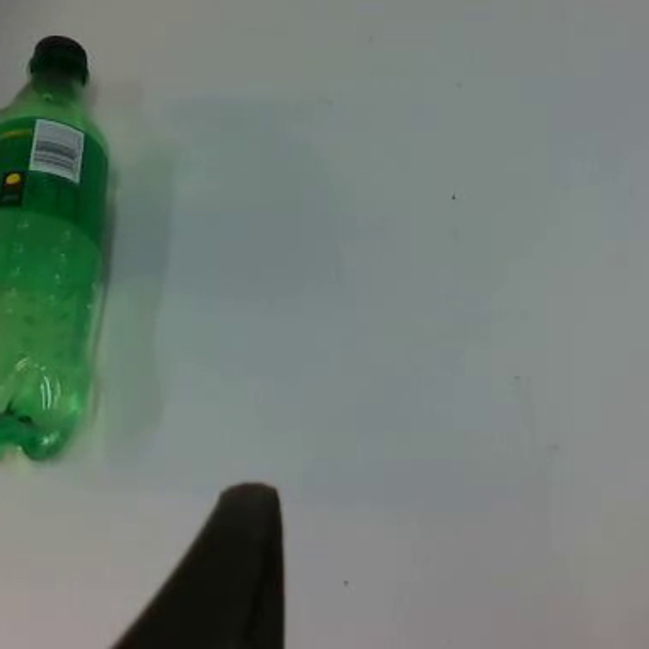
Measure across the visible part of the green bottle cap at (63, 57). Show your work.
Real size ~ 2.7 cm
Endpoints: (35, 52), (86, 62)
Apparent size = sqrt((86 - 35)**2 + (62 - 52)**2) = 52 px
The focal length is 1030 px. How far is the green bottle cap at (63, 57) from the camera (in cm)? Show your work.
Depth = focal length * real size / apparent size = 1030 * 2.7 / 52 = 53.5 cm
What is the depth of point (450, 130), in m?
0.56
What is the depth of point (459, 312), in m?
0.48
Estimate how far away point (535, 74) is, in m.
0.59
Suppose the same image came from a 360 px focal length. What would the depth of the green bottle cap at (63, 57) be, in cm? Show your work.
Depth = focal length * real size / apparent size = 360 * 2.7 / 52 = 18.7 cm
